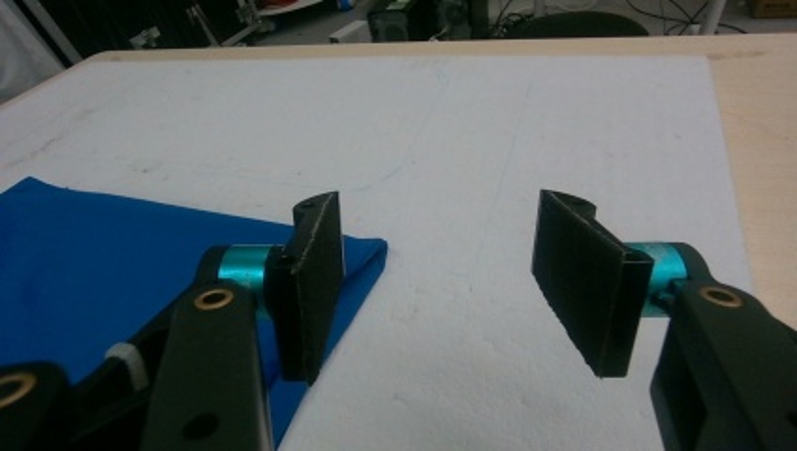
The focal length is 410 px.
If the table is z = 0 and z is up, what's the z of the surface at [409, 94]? 0in.
